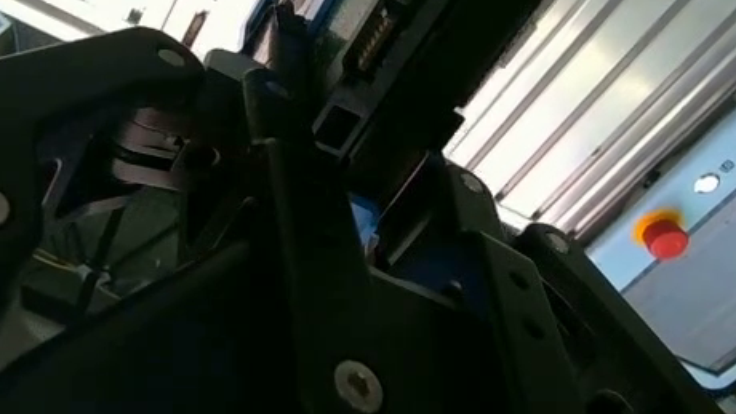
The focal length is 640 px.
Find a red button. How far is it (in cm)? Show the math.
Position in the image: (664, 238)
Endpoints: (649, 223), (681, 255)
Span in pixels = √((681 - 649)² + (255 - 223)²) = 45 px
True span ≈ 3.2 cm
Distance from the camera = focal length · true span / span in pixels = 640 · 3.2 / 45 = 45.5 cm
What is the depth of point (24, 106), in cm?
8.4
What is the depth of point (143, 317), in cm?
6.9
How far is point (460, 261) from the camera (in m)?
0.104
